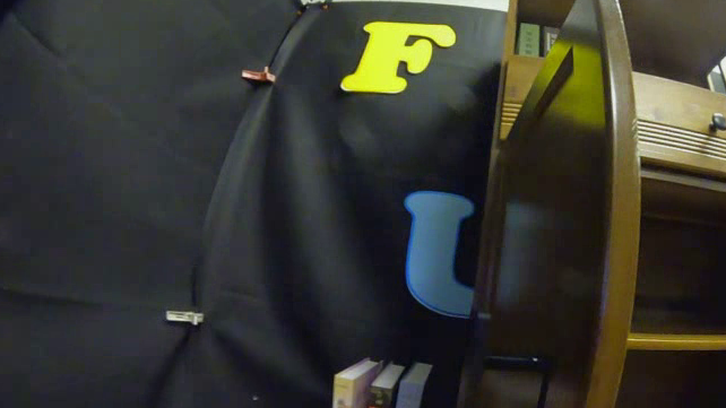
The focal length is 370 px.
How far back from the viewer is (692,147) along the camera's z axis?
294 millimetres

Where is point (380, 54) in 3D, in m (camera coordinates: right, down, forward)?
(0.025, -0.492, 0.976)

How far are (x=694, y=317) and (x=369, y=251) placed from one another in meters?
0.754

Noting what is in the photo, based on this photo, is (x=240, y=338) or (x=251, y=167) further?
(x=251, y=167)

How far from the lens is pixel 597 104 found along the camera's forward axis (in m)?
0.122

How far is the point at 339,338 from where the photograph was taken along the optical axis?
2.519 feet

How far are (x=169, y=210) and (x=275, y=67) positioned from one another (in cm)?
56.8

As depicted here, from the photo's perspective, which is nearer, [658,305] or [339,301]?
[658,305]

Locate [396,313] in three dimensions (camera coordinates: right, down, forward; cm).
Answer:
(6.7, 27.4, 76.4)

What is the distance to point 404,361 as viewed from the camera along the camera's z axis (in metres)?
0.731

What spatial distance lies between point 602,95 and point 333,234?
0.745 m

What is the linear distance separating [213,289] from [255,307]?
0.363 feet

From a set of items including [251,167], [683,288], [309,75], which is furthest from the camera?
[309,75]

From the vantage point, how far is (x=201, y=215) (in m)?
0.780

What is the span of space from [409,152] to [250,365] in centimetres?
68.9

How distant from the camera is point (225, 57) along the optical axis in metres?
0.809

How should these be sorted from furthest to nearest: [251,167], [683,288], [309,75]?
[309,75] → [251,167] → [683,288]

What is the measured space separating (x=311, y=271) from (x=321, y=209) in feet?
0.539

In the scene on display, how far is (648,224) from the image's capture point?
1.847 feet

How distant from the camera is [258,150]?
0.893 m

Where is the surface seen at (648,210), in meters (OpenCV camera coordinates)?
(0.485, -0.001, 0.482)

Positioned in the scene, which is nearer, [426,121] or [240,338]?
[240,338]

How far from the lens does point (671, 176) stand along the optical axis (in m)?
0.305
